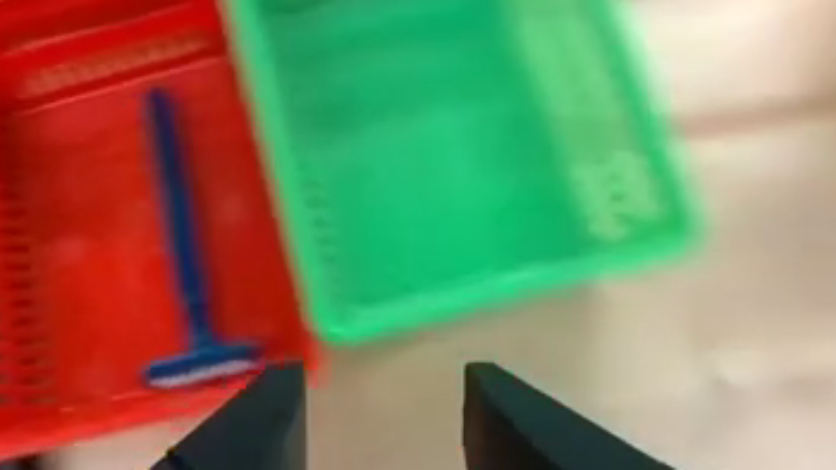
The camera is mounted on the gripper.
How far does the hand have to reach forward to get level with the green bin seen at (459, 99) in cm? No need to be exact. 20 cm
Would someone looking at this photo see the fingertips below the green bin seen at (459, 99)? yes
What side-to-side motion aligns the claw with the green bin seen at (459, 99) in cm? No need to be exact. right by 5 cm
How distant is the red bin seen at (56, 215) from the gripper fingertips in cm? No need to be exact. 22 cm
